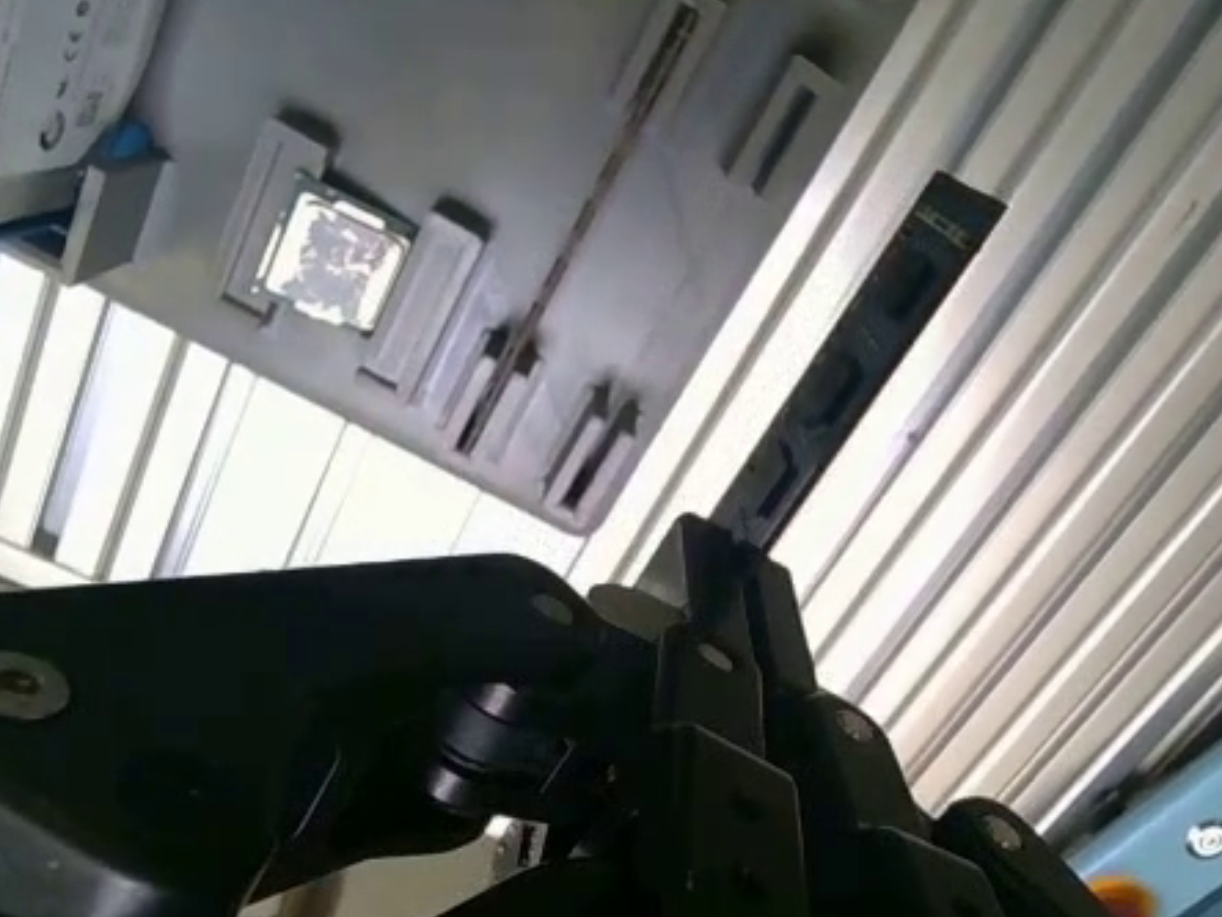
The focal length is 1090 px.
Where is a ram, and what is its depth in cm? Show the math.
Pixel: (862, 340)
Edge pixels: (741, 534), (970, 191)
Span in pixels = sqrt((970 - 741)^2 + (534 - 191)^2) = 412 px
Physical span: about 5.4 cm
Distance from the camera = focal length * physical span / span in pixels = 1090 * 5.4 / 412 = 14.3 cm
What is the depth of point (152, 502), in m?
0.363
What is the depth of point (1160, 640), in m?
0.391
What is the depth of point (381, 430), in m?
0.343
